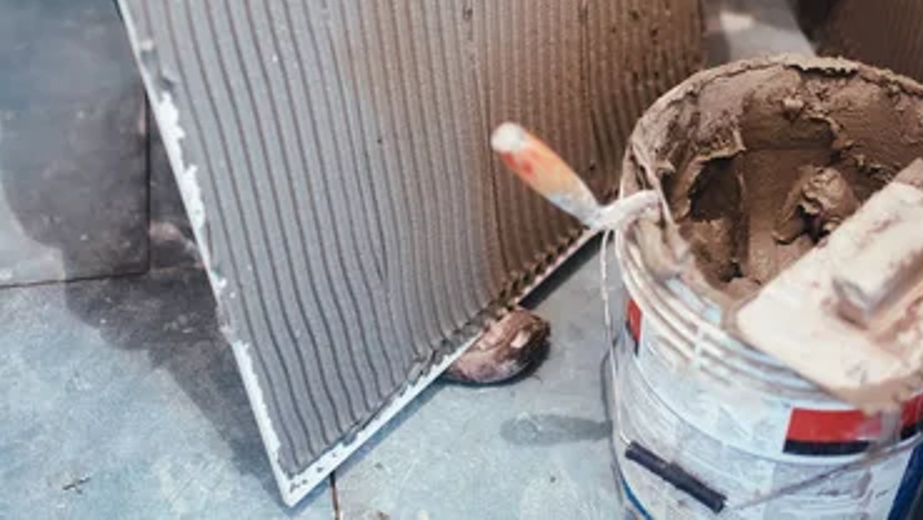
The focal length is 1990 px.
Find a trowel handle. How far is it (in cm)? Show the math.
Location: (546, 173)
Endpoints: (496, 131), (596, 218)
Apparent span = sqrt((596 - 496)**2 + (218 - 131)**2) = 133 px
Real span ~ 9.0 cm
Depth = focal length * real span / apparent span = 1990 * 9.0 / 133 = 134.7 cm
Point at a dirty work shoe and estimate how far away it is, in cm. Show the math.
Location: (504, 351)
Endpoints: (451, 381), (546, 323)
Apparent span = sqrt((546 - 451)**2 + (381 - 323)**2) = 111 px
Real span ~ 9.5 cm
Depth = focal length * real span / apparent span = 1990 * 9.5 / 111 = 170.3 cm
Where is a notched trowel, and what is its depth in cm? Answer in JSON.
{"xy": [899, 288], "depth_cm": 135.1}
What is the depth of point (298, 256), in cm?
153.0
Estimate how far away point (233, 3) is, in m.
1.416
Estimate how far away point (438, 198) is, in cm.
162.3
